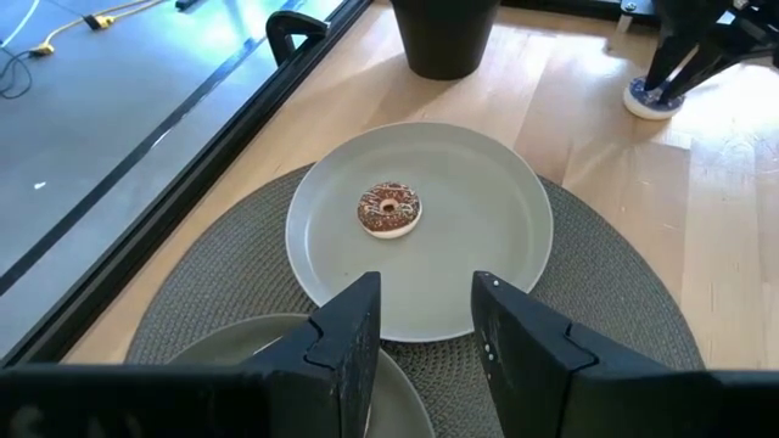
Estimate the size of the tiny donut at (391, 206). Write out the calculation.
Actual size: about 4.8 cm
Edge pixels: (358, 210), (421, 210)
Size in pixels = 421 - 358 = 63 px
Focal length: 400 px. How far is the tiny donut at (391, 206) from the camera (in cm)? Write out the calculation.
Depth = focal length * actual size / size in pixels = 400 * 4.8 / 63 = 30.5 cm
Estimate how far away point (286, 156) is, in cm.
37.2
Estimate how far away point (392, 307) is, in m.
0.270
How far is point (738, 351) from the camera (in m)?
0.241
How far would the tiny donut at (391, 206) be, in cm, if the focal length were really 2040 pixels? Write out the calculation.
Depth = focal length * actual size / size in pixels = 2040 * 4.8 / 63 = 155.4 cm
